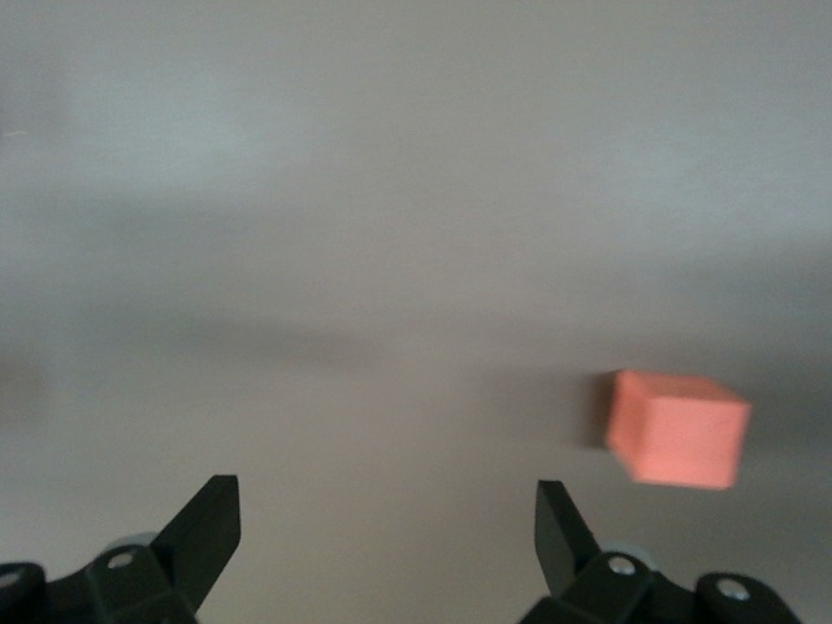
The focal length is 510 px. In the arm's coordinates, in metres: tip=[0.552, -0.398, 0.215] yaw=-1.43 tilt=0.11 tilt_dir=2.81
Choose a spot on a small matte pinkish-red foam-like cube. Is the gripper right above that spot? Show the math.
Small matte pinkish-red foam-like cube: pixel (677, 425)
Where the gripper would land: (420, 346)
Gap right in the image ≈ 0.166 m
Gap up in the image ≈ -0.039 m
Image right, in the arm's axes = (cos(yaw), sin(yaw)) = (cos(-1.43), sin(-1.43)) = (0.140, -0.990)
Image up, in the arm's axes = (-sin(yaw), cos(yaw)) = (0.990, 0.140)
Move = gap right · image right + gap up · image up = 0.166 · (0.140, -0.990) + (-0.039) · (0.990, 0.140) = (-0.015, -0.170) m
New position = tip + move = (0.552, -0.398) + (-0.015, -0.170) = (0.537, -0.568) m
Distance to move = √((-0.015)² + (-0.170)²) = 0.171 m
Lined up (within 0.02 m)? 0.171 ≥ 0.02, so no
